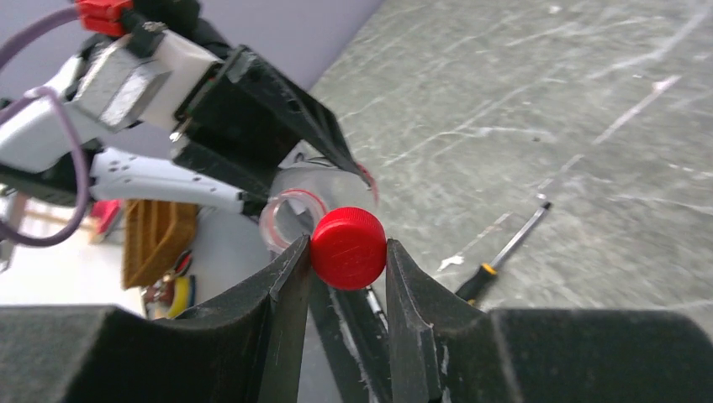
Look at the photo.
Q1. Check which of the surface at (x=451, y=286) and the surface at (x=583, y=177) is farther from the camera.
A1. the surface at (x=451, y=286)

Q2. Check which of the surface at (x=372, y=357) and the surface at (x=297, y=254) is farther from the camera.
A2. the surface at (x=372, y=357)

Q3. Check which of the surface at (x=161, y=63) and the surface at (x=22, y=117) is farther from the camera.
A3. the surface at (x=22, y=117)

